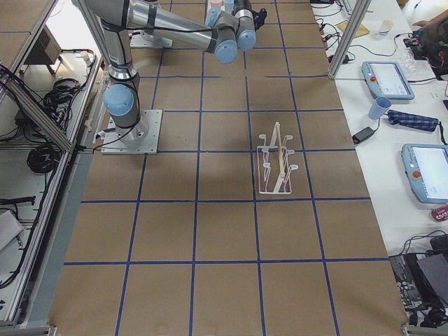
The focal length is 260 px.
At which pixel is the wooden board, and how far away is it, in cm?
(362, 30), 172.3 cm
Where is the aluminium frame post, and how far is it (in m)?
(360, 14), 1.098 m
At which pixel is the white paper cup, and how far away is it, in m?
(385, 27), 1.674 m
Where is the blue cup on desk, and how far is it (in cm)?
(381, 104), 130.7 cm
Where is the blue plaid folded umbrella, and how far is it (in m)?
(395, 117), 1.329 m
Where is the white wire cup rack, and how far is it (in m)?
(274, 169), 1.132 m
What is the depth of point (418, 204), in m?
1.124
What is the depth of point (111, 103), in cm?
101.8
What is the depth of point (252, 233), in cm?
99.6
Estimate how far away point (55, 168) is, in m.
1.880
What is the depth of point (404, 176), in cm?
119.0
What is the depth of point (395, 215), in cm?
110.3
